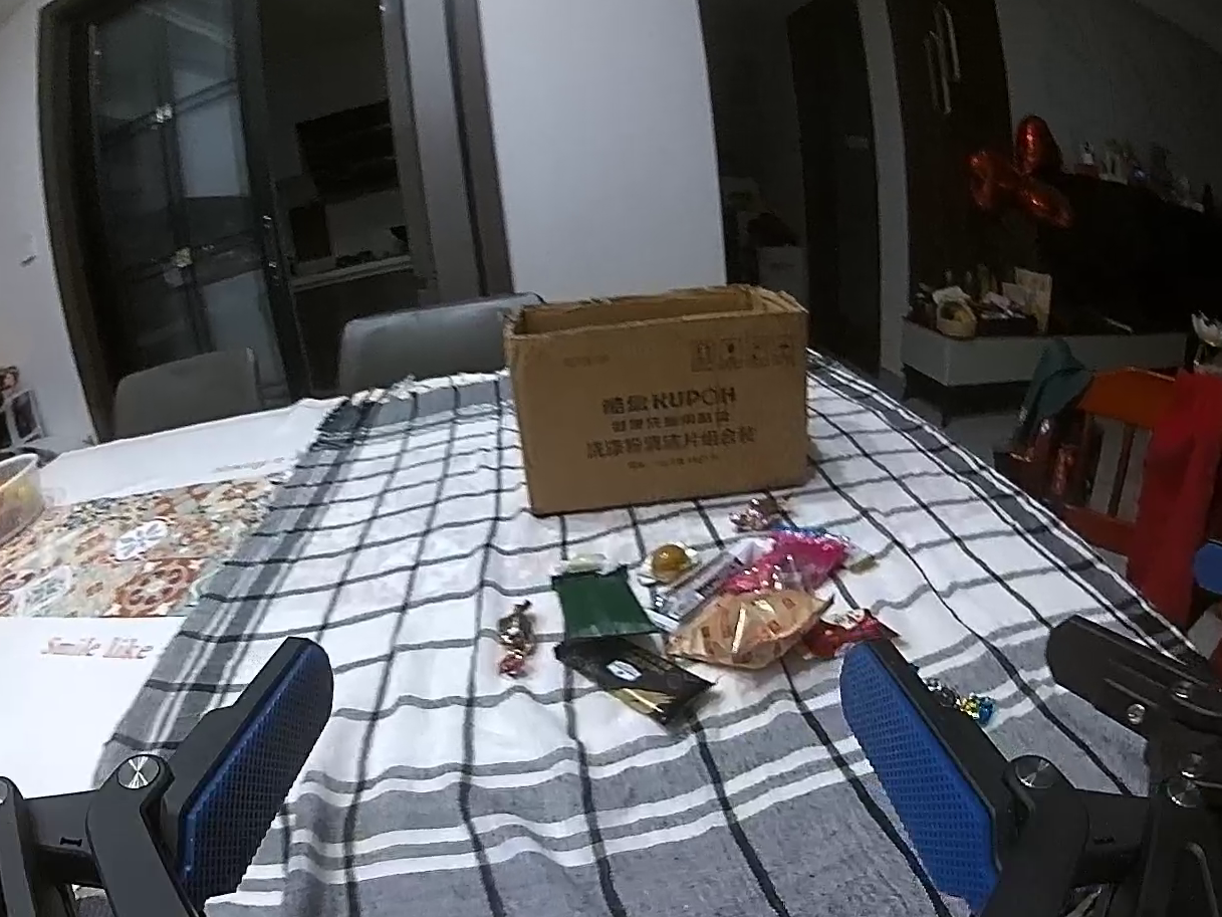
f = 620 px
Q1. Looking at the picture, what's the actual width of the open cardboard box @ (x=658, y=397)? (in centimeters) Spell it out.
A1. twenty-three centimetres

